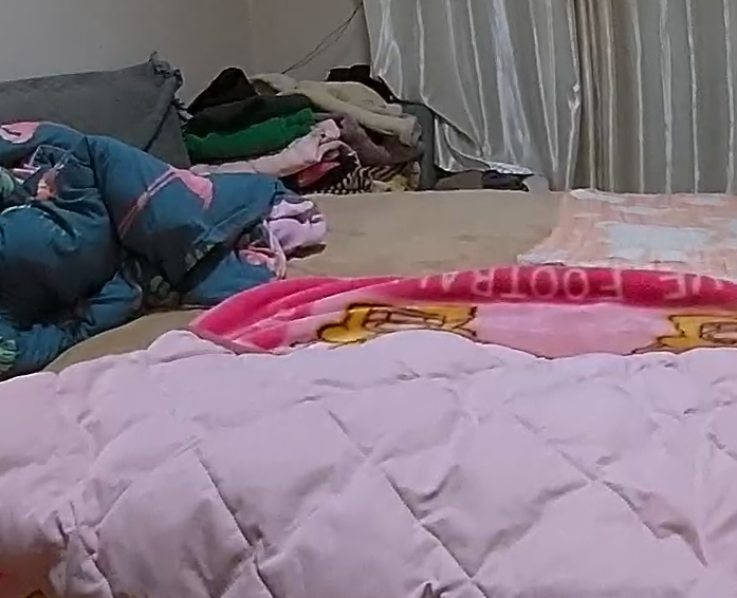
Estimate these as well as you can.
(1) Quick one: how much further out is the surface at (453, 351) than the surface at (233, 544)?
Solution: ~0.170 m
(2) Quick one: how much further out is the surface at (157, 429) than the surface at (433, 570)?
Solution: ~0.109 m
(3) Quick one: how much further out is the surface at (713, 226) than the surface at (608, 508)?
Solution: ~1.029 m
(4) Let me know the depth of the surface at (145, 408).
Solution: ~0.391 m
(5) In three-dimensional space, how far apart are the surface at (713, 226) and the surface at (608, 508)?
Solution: ~1.242 m
